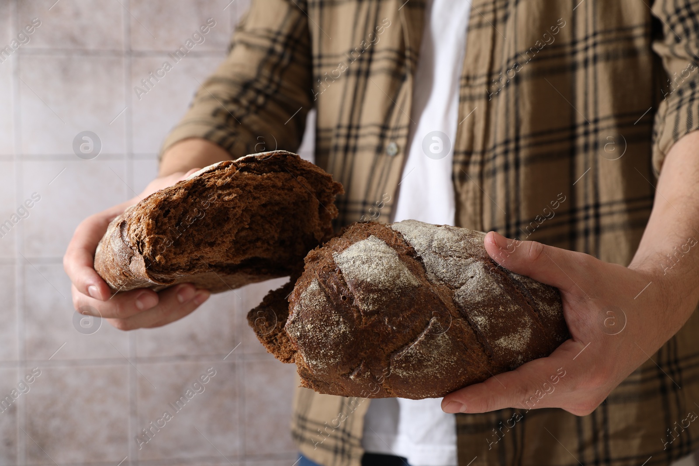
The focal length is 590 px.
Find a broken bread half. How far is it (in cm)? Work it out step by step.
Pixel: (222, 226)
Edges: (94, 263), (342, 190)
Span in pixels = √((342 - 94)² + (263 - 190)²) = 259 px
Physical span ≈ 17.1 cm
Distance from the camera = focal length × physical span / span in pixels = 590 × 17.1 / 259 = 39.0 cm
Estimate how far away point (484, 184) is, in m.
0.532
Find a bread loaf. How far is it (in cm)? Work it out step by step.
Pixel: (407, 312)
Edges: (248, 318), (561, 309)
Span in pixels = √((561 - 248)² + (318 - 309)²) = 313 px
Physical span ≈ 18.8 cm
Distance from the camera = focal length × physical span / span in pixels = 590 × 18.8 / 313 = 35.4 cm
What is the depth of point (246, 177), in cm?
37.7
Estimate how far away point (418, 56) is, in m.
0.566
